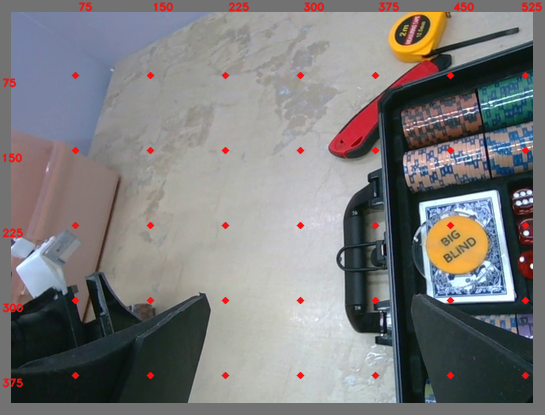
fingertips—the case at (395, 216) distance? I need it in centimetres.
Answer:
18.2cm
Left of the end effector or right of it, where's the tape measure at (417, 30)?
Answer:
right
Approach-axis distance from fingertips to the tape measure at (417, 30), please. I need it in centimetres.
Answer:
33.7cm
